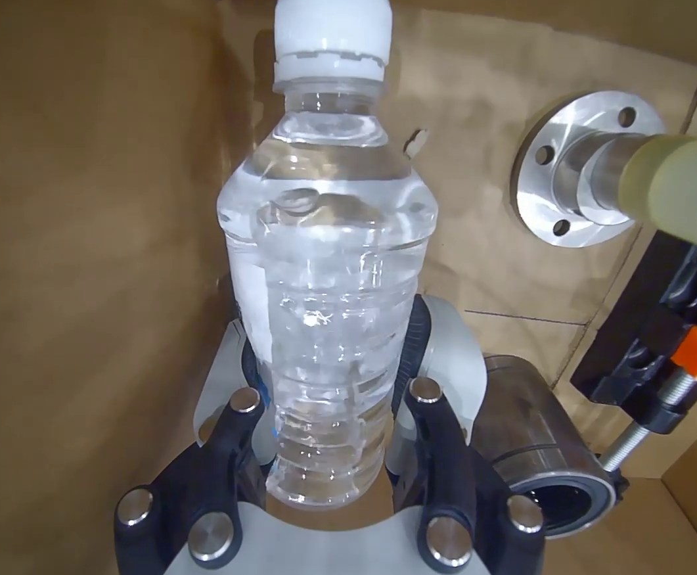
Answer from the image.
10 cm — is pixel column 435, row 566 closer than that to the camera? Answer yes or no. yes
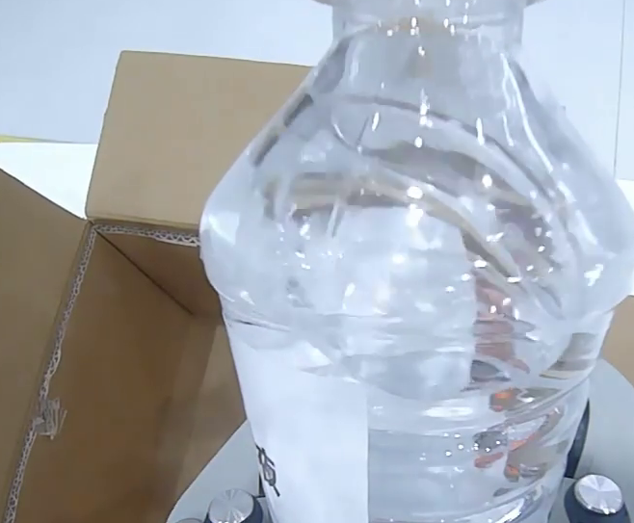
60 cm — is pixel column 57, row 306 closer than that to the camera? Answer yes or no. yes
